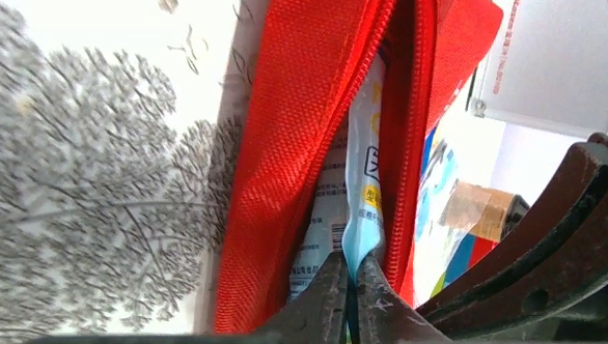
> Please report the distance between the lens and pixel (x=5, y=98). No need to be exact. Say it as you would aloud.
eighty-three millimetres
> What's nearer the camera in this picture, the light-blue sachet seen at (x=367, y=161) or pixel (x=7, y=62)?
pixel (x=7, y=62)
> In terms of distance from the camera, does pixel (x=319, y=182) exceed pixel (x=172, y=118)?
yes
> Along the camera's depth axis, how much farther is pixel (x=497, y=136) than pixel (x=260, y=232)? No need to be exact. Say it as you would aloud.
four hundred thirty-four millimetres
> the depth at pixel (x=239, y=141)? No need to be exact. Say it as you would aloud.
one hundred thirty-six millimetres
